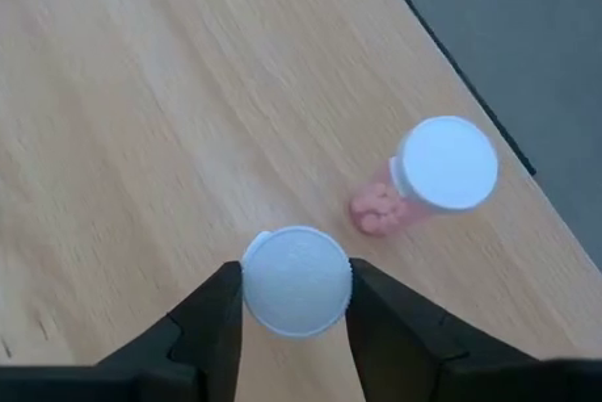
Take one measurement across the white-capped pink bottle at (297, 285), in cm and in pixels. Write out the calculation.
Physical size ≈ 2.6 cm
Edge pixels: (293, 226), (302, 337)
Apparent size = √((302 − 293)² + (337 − 226)²) = 111 px
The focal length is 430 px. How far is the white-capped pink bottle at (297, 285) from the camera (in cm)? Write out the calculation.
Depth = focal length × physical size ÷ apparent size = 430 × 2.6 ÷ 111 = 10.1 cm
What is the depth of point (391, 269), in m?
0.169
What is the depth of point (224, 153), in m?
0.176
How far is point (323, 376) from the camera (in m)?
0.159
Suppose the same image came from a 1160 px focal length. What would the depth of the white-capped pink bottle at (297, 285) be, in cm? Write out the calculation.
Depth = focal length × physical size ÷ apparent size = 1160 × 2.6 ÷ 111 = 27.2 cm
